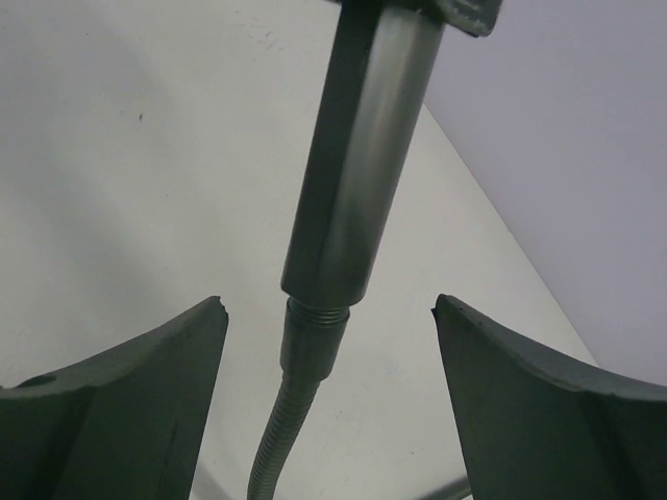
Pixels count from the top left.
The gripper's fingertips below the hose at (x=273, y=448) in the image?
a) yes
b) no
b
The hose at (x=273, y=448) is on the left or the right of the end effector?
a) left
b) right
a
